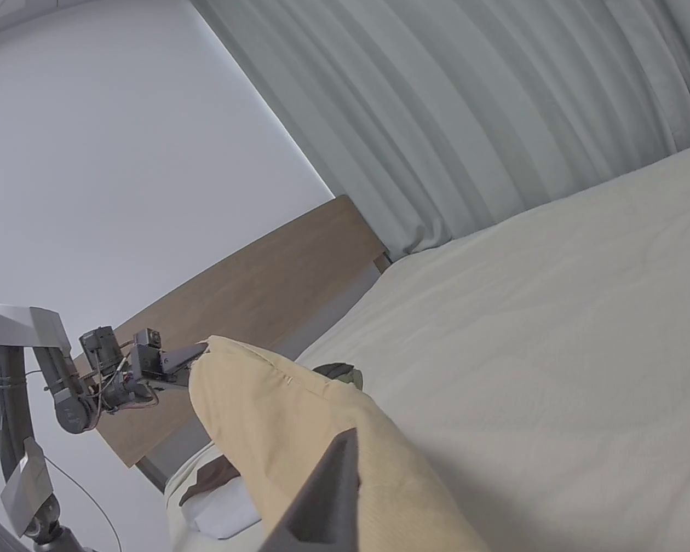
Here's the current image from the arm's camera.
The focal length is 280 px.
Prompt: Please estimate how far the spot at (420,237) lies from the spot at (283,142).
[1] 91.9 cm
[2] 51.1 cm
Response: [1]

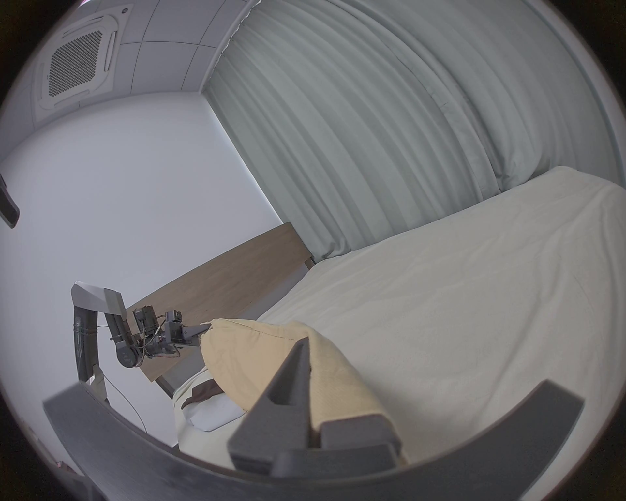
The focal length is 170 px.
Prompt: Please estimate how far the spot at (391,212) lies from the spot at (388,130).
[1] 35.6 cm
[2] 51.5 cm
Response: [2]

